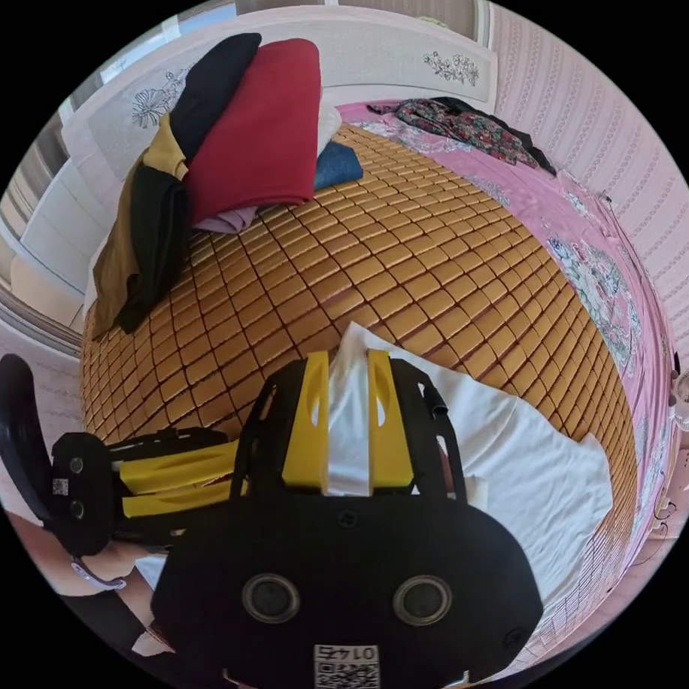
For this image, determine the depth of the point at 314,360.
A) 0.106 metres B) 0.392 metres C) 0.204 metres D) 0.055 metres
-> A) 0.106 metres
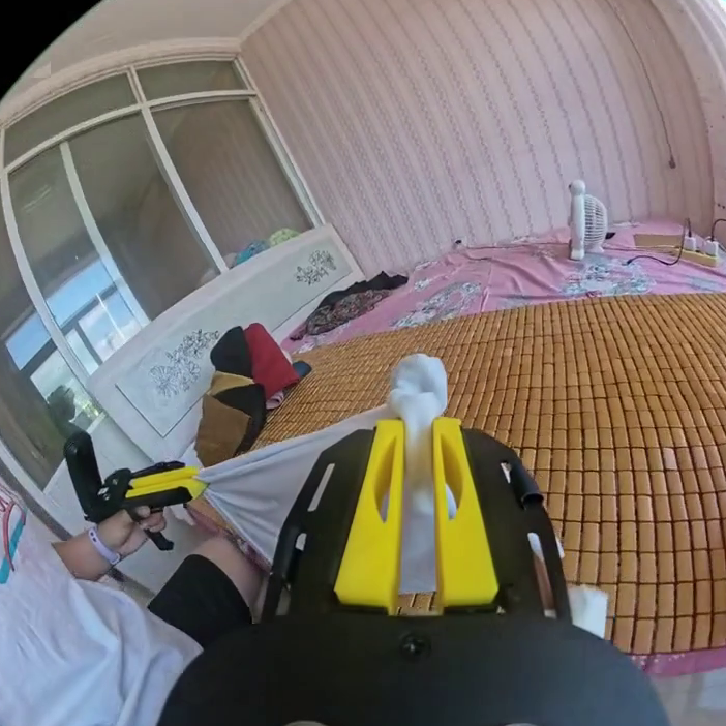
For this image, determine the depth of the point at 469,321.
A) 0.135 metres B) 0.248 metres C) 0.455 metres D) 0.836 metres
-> D) 0.836 metres
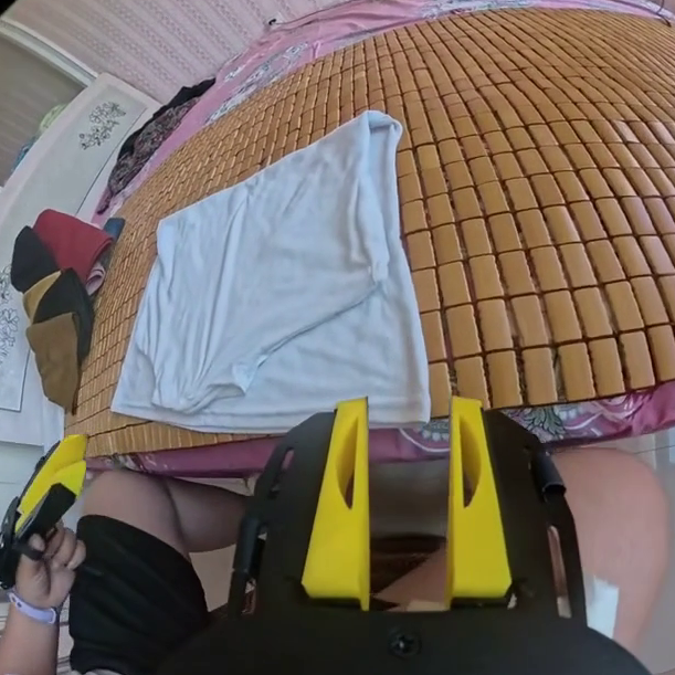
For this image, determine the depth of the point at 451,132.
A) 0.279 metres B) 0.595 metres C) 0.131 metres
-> A) 0.279 metres
